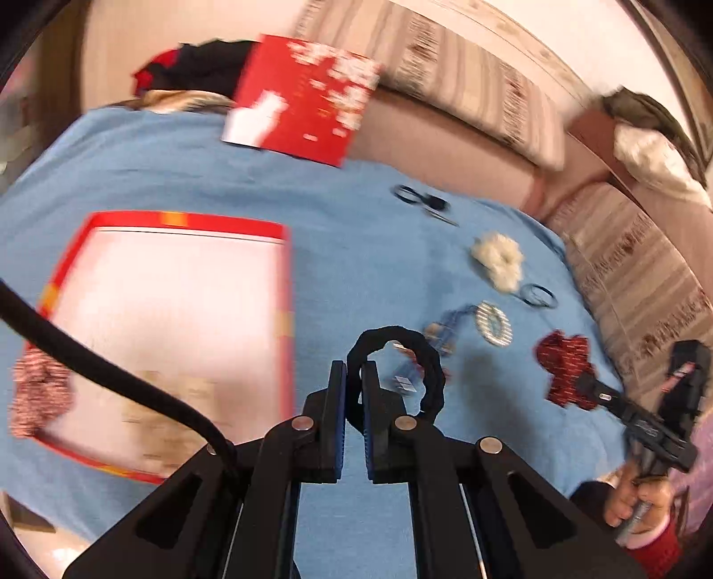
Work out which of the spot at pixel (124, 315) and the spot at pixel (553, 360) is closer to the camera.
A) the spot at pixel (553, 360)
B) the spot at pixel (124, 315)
B)
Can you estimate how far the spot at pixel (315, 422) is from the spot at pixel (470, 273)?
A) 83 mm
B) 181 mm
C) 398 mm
C)
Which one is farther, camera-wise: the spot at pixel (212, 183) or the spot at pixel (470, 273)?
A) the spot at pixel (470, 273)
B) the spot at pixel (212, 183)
A)
